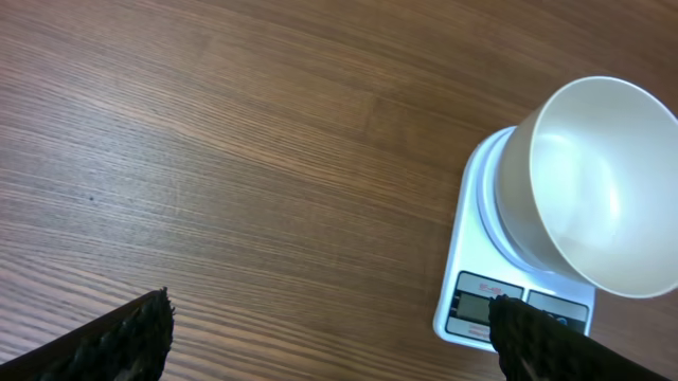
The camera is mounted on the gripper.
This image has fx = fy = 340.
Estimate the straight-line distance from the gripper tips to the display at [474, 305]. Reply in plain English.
The Euclidean distance from the gripper fingertips to the display at [474, 305] is 243 mm.

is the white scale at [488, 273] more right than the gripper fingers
yes

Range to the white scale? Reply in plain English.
The white scale sits 302 mm from the camera.

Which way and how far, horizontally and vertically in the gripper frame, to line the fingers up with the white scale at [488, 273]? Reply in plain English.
To line the gripper up with the white scale at [488, 273] in its own frame, it should move 132 mm to the right and 126 mm down.

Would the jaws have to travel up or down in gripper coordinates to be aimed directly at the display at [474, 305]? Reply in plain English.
In the gripper's frame, pointing straight at the display at [474, 305] requires the gripper to move down.

